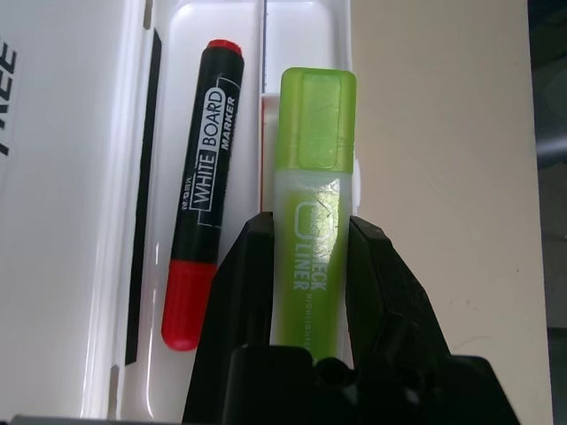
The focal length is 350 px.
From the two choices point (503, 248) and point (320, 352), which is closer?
point (320, 352)

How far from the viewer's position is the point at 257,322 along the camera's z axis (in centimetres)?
7.5

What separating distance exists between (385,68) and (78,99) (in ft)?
0.41

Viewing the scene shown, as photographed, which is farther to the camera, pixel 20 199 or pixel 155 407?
pixel 155 407

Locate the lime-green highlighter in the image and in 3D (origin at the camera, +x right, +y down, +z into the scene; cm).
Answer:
[312,213], at (0.9, 0.0, 11.1)

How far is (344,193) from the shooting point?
113mm

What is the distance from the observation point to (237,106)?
14.9 centimetres

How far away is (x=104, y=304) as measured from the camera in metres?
0.13

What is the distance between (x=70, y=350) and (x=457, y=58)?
0.626 feet

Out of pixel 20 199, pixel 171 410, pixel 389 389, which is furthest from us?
pixel 171 410

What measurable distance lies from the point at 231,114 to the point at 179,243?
2.21 inches

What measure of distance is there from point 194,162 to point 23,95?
0.06 m

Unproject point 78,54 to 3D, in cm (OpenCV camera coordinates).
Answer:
(-7.2, -5.7, 12.4)

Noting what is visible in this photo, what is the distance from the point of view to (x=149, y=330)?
13.4 centimetres

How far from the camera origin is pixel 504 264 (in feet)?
0.45

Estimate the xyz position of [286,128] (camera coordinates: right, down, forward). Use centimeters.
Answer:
(0.1, -2.7, 11.3)

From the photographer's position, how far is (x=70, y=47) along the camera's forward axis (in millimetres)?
121

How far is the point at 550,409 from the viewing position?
126 millimetres
